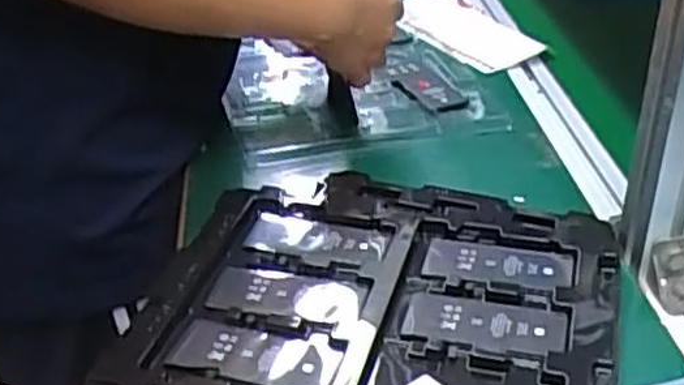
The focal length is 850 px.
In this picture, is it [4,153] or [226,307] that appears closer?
[226,307]

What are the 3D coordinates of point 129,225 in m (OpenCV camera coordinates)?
(-0.161, 0.025, 0.659)

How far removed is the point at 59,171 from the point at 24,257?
0.086 metres

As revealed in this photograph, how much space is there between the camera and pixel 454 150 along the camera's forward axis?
675 millimetres

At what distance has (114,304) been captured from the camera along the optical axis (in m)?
0.681

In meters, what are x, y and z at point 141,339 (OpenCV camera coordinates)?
(-0.158, 0.117, 0.679)

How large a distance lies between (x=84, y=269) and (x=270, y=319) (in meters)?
0.231

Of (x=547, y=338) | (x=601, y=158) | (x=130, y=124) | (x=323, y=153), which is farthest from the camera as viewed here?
(x=601, y=158)

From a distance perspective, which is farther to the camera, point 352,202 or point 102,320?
point 102,320

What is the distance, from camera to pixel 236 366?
1.526ft

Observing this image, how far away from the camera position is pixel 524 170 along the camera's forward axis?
647 mm

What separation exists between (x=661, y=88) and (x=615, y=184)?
30.4 centimetres

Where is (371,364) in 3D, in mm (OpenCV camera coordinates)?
(17, 95, 464)

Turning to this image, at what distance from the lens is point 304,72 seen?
809 mm

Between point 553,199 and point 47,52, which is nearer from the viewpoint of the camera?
point 47,52

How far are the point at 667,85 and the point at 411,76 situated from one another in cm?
33.9

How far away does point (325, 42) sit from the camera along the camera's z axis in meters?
0.640

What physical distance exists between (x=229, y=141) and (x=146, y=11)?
0.624 ft

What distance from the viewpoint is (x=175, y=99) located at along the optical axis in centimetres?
59.7

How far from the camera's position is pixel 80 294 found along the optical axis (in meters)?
0.674

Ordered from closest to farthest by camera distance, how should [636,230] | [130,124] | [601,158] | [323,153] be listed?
[636,230]
[130,124]
[323,153]
[601,158]

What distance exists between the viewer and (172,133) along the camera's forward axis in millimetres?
621

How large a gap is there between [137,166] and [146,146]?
0.061 feet
